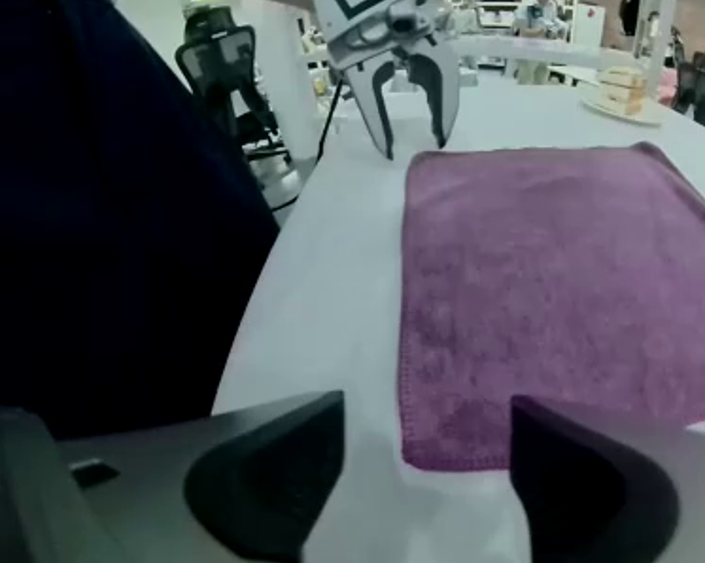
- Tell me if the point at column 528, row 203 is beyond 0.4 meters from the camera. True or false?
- False.
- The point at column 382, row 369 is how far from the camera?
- From where the picture was taken, the point at column 382, row 369 is about 0.141 meters away.
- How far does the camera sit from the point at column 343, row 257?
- The distance between the lens and the point at column 343, row 257 is 0.203 meters.
